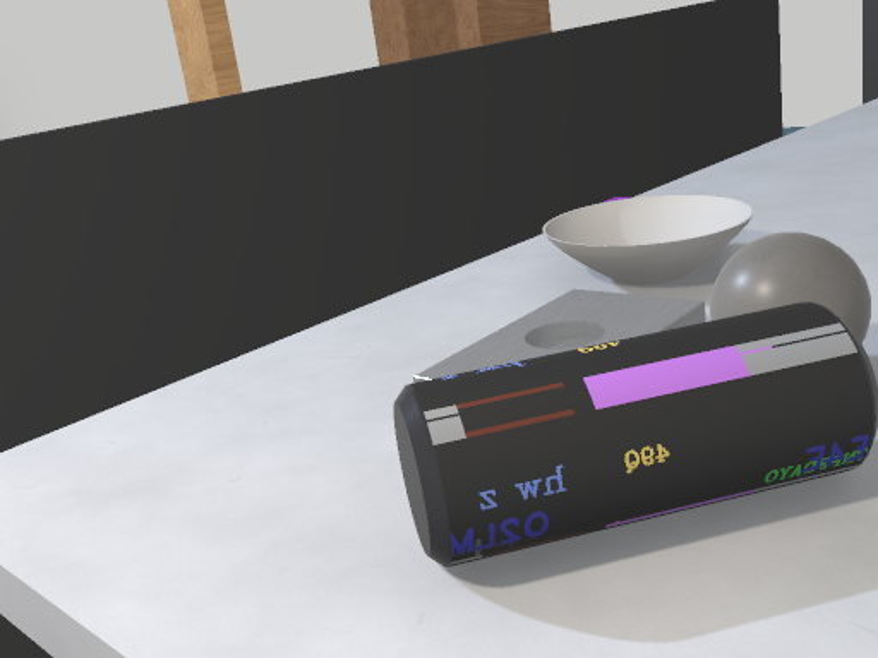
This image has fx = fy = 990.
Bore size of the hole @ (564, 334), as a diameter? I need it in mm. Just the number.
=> 35
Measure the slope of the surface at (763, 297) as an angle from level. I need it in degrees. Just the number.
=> 64
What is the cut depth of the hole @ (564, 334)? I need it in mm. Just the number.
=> 7
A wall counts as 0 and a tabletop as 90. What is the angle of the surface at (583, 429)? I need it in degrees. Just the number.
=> 33
